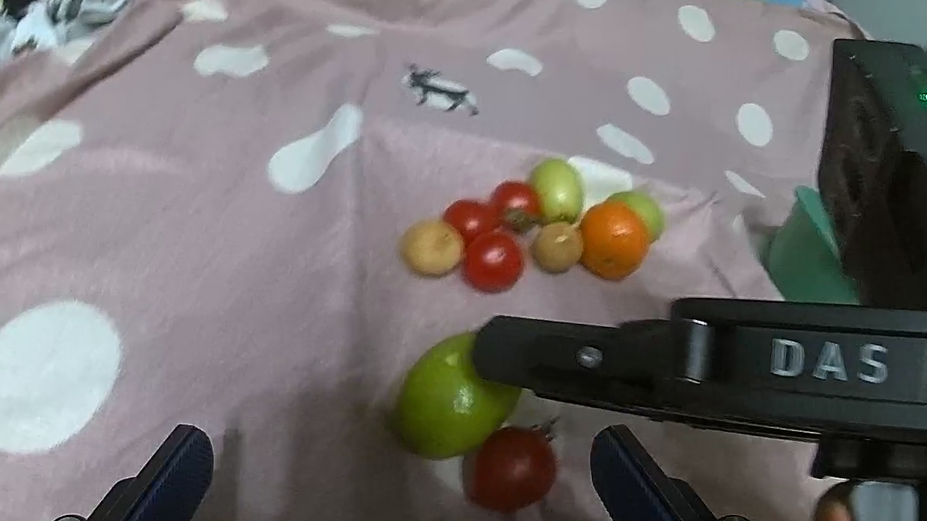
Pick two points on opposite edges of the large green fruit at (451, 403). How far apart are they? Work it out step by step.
True size ~ 3.2 cm
Opposite edges: (417, 362), (483, 441)
Apparent size = sqrt((483 - 417)**2 + (441 - 362)**2) = 103 px
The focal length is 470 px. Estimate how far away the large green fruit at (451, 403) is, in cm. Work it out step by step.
Distance = focal length * true size / apparent size = 470 * 3.2 / 103 = 14.6 cm
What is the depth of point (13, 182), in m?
0.189
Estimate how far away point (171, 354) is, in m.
0.156
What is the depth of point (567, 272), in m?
0.245
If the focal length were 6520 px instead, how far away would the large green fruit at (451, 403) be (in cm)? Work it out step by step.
Distance = focal length * true size / apparent size = 6520 * 3.2 / 103 = 202.6 cm
